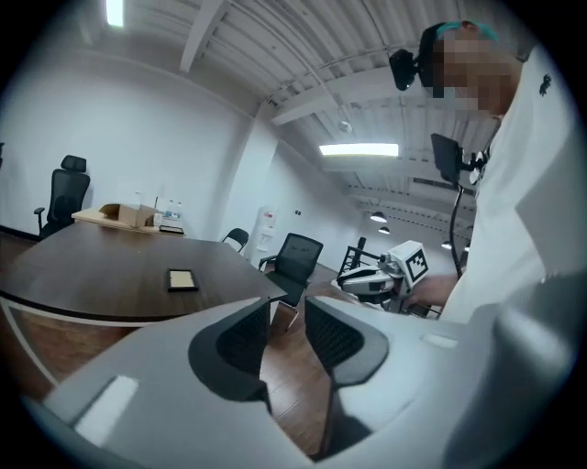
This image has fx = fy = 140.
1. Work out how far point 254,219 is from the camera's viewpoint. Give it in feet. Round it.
7 feet
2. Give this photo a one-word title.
Office
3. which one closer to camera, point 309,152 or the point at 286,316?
the point at 286,316
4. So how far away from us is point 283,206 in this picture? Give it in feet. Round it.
9 feet
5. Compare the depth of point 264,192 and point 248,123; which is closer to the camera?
point 248,123
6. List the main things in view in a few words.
table, office chairs, cardboard box, person, grippers, ceiling lights
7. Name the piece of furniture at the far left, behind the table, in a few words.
a black office chair
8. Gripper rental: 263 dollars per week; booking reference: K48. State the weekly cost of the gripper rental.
263 dollars
